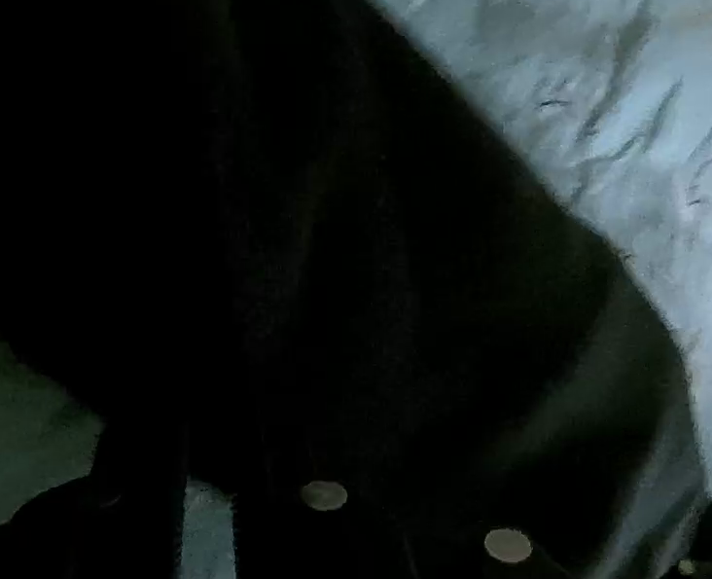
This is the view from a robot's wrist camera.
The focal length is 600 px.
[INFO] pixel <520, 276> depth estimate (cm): 24.4
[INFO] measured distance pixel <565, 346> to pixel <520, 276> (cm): 4.3
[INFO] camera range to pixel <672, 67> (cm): 39.4
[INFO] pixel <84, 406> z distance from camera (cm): 13.9
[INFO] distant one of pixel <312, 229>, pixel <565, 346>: pixel <565, 346>
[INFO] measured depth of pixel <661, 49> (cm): 38.5
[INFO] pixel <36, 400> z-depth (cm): 13.5
